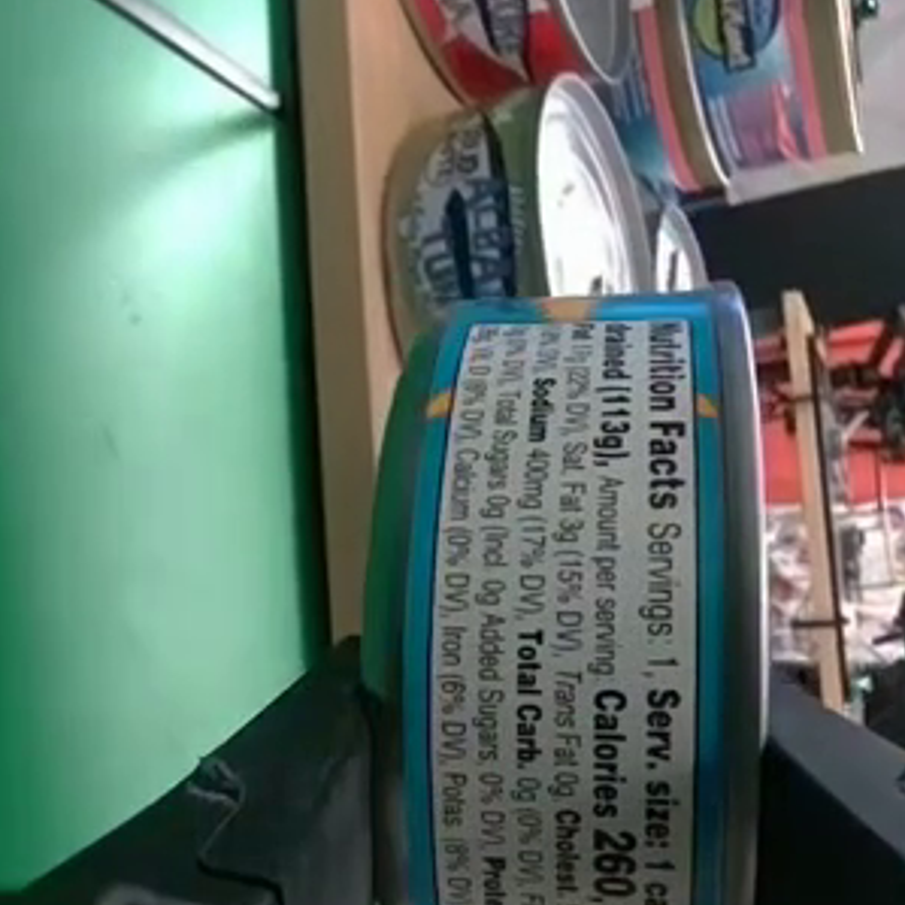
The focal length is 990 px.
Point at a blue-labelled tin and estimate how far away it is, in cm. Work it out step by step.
Location: (567, 649)
Edges: (361, 653), (761, 653)
Size in pixels = 761 - 361 = 400 px
True size ≈ 3.4 cm
Depth = focal length * true size / size in pixels = 990 * 3.4 / 400 = 8.4 cm
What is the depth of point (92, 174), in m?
0.328
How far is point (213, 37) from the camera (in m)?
0.395
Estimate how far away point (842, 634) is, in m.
2.545
